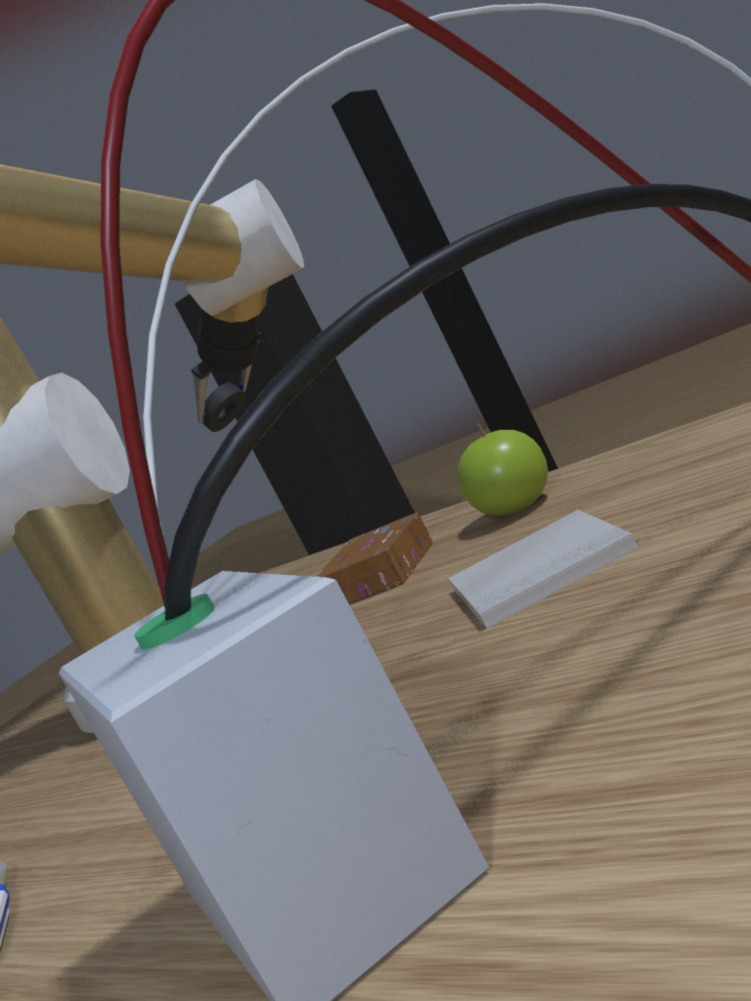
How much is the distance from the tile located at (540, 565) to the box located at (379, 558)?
approximately 16.8 cm
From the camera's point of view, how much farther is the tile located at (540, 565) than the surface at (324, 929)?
approximately 26.3 cm
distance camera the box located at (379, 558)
approximately 69.3 cm
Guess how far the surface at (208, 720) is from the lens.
approximately 27.8 cm
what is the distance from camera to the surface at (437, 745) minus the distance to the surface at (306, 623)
approximately 12.9 cm
